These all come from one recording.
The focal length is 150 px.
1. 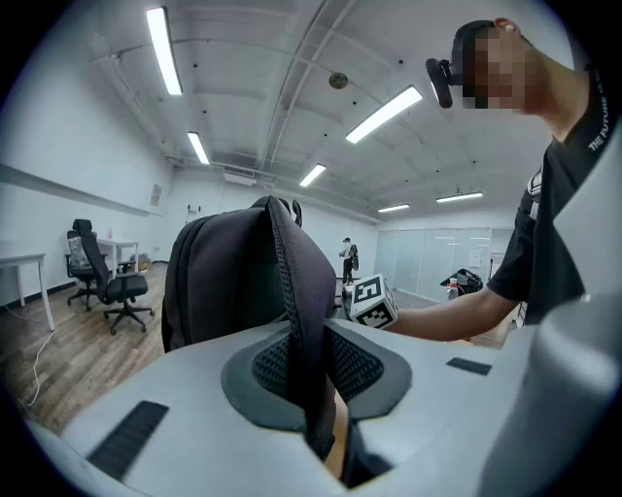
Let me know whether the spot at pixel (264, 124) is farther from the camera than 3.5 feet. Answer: yep
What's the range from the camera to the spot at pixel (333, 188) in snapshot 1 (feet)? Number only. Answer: 16.9
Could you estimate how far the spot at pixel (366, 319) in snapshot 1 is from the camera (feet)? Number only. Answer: 0.7
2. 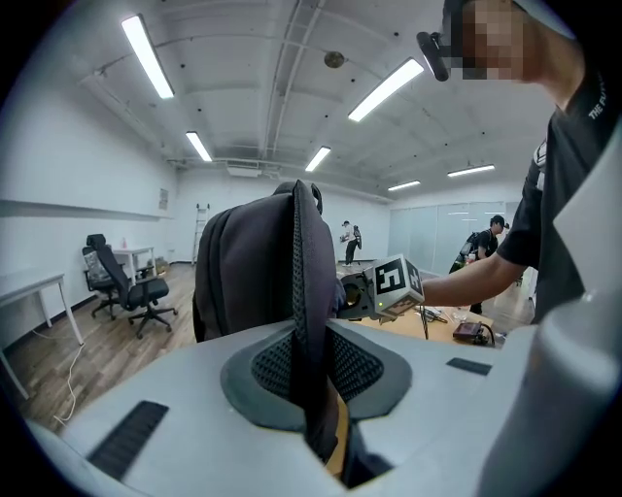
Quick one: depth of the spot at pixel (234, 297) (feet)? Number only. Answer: 0.5
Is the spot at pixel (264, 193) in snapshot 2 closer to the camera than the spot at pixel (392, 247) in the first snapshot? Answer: yep
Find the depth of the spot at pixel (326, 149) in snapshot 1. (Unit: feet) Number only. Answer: 11.1
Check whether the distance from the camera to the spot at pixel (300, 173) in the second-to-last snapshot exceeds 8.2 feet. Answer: yep
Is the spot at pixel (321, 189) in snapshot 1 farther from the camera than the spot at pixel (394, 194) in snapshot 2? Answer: nope
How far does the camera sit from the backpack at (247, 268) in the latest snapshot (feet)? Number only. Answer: 0.5
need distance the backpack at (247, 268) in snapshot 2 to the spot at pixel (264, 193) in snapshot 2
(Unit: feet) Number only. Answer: 15.9
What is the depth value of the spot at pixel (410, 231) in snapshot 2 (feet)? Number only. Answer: 16.6
